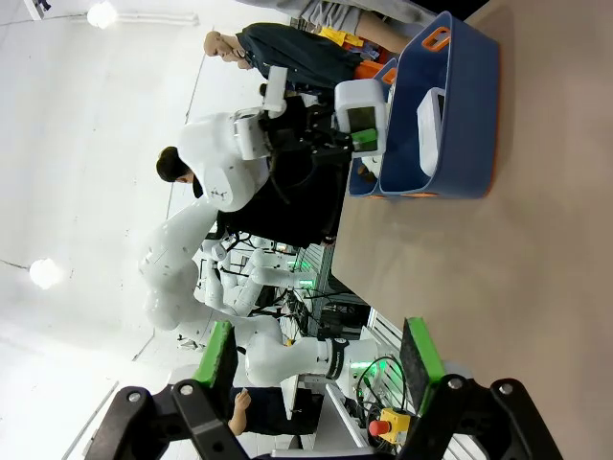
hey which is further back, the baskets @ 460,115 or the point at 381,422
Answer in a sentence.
Of the baskets @ 460,115 and the point at 381,422, the one sitting further away is the point at 381,422.
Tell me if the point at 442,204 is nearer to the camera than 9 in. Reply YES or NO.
NO
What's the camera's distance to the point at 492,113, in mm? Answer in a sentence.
The range from the camera to the point at 492,113 is 408 mm.
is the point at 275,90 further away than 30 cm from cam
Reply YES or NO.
YES
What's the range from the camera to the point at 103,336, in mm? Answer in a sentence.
The range from the camera to the point at 103,336 is 4175 mm.
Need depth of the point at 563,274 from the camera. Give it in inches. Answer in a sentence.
The distance from the camera to the point at 563,274 is 11.0 in.
